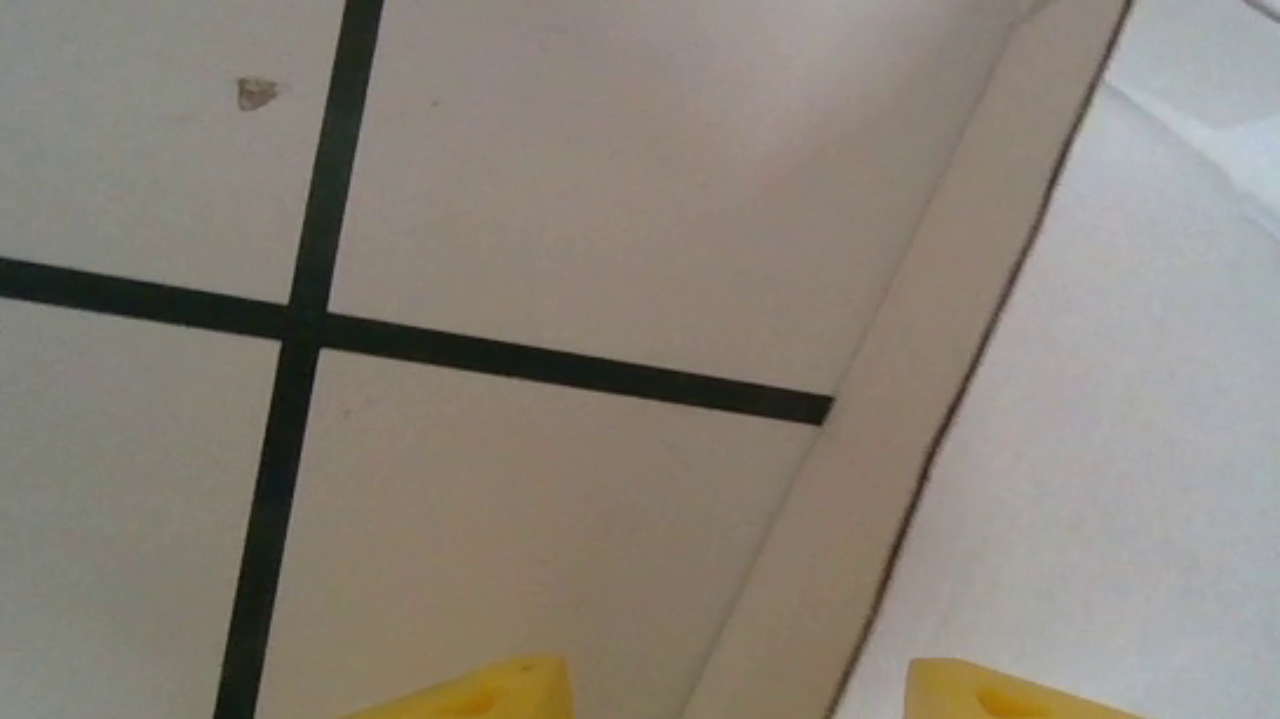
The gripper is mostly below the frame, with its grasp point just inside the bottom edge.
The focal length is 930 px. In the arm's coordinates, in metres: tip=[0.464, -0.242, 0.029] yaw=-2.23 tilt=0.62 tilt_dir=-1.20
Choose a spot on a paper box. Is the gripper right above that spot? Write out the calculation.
Paper box: at (1196, 499)
Going straight down, the gripper lands at: (681, 656)
Gap right in the picture ≈ 0.078 m
Gap up in the picture ≈ 0.016 m
Picture right, in the arm's axes = (cos(yaw), sin(yaw)) = (cos(-2.23), sin(-2.23)) = (-0.612, -0.790)
Picture up, in the arm's axes = (-sin(yaw), cos(yaw)) = (0.790, -0.612)
Move = gap right * picture right + gap up * picture up = 0.078 * (-0.612, -0.790) + 0.016 * (0.790, -0.612) = (-0.035, -0.071) m
Goal = tip + move = (0.464, -0.242) + (-0.035, -0.071) = (0.429, -0.313) m
Length of the move = sqrt((-0.035)^2 + (-0.071)^2) = 0.079 m
Lined up (within 0.02 m)? 0.079 >= 0.02, so no
